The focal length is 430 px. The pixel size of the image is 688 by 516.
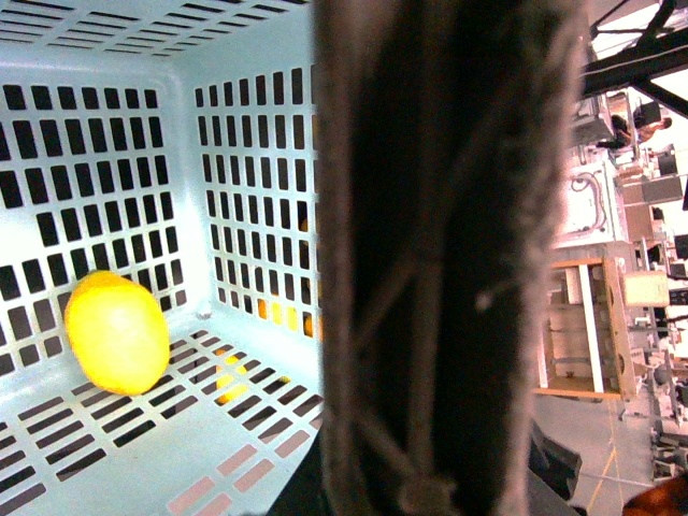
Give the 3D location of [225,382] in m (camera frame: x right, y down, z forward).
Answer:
(-0.086, 0.085, 0.309)

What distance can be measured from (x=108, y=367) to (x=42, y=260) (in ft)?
0.263

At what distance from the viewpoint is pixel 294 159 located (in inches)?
10.77

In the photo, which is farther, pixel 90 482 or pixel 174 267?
pixel 174 267

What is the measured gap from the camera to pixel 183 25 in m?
0.230

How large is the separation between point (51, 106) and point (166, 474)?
0.749 feet

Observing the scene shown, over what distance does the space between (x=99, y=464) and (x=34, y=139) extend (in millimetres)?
196

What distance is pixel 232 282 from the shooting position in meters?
0.349

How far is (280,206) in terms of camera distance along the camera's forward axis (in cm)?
29.2

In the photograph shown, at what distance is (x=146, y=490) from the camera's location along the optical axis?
0.758ft

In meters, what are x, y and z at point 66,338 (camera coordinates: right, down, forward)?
(-0.194, 0.052, 0.297)

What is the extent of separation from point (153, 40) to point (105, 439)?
242mm

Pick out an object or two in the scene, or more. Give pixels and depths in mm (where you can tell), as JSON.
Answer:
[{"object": "blurred handle", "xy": [441, 259]}, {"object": "lemon", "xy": [116, 332], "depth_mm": 275}]

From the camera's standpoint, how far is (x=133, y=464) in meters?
0.245

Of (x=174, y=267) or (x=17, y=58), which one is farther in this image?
(x=174, y=267)

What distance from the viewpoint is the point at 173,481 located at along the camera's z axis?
23.7 cm

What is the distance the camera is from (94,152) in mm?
282
